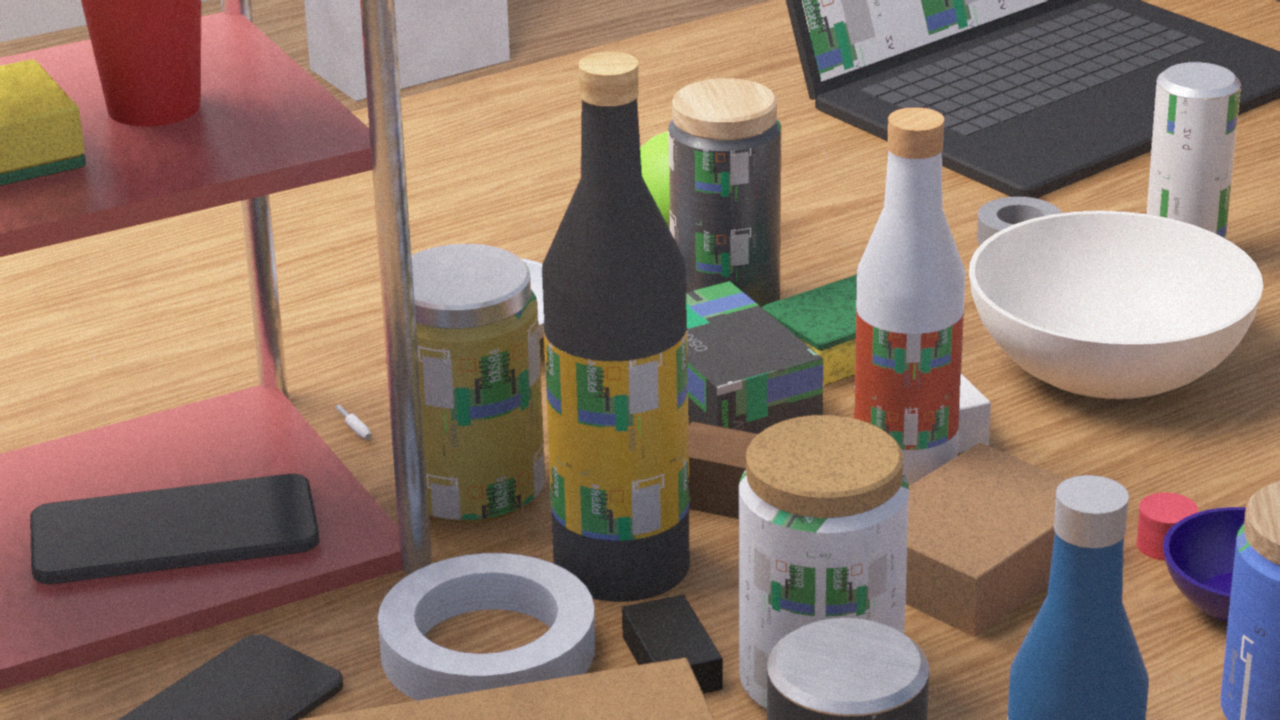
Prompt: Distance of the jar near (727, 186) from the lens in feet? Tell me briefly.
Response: Depth: 5.6 ft.

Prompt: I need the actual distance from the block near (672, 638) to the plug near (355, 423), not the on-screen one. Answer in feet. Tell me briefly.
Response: Best guess: 1.0 ft.

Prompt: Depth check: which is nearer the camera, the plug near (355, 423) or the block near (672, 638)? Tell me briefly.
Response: The block is in front.

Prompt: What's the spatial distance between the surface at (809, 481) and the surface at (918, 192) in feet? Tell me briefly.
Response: It's about 0.7 ft.

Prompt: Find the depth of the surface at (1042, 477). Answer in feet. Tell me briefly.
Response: Looks like 5.0 ft.

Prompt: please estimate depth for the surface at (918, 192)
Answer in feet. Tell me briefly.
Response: It's 4.9 ft away.

